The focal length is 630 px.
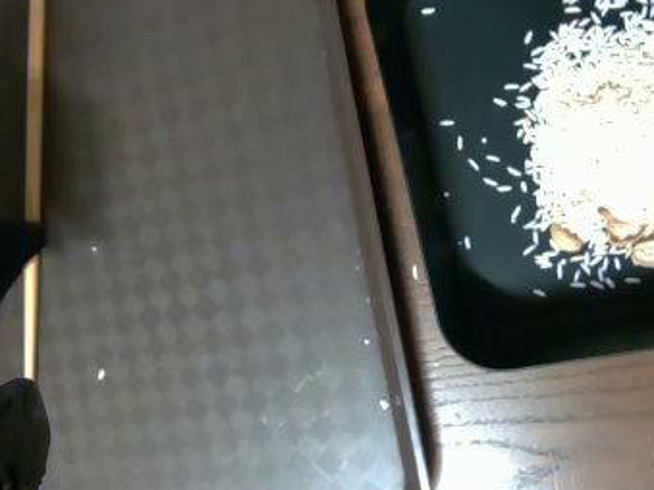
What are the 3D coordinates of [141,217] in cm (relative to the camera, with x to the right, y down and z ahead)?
(-10.2, -1.6, 34.9)

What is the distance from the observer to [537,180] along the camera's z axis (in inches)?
11.14

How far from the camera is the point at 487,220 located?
29.2cm

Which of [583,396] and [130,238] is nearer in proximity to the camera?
[583,396]

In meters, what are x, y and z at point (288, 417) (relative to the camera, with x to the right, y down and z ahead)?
(-0.020, 0.089, 0.332)

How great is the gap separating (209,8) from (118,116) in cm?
7.9

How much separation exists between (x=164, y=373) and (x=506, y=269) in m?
0.193

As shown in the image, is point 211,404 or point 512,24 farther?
point 211,404

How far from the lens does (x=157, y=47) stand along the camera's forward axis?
1.105 ft

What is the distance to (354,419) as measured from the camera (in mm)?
321

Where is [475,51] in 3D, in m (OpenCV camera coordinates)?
(0.070, -0.091, 0.286)

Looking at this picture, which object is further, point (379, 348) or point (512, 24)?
point (379, 348)

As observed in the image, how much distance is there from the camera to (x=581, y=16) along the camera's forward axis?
0.886ft

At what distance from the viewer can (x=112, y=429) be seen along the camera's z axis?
0.367 metres

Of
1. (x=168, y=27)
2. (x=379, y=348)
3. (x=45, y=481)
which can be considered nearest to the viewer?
(x=379, y=348)

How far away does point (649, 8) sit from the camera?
261 millimetres

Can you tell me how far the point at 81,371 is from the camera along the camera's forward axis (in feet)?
1.214

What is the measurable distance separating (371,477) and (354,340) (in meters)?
0.070

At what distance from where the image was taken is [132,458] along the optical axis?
14.37 inches

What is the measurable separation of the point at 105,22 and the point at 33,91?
0.199 ft

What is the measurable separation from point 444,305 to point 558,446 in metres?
0.084

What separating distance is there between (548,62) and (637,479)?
0.632ft

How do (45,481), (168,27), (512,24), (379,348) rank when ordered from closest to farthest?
(512,24), (379,348), (168,27), (45,481)
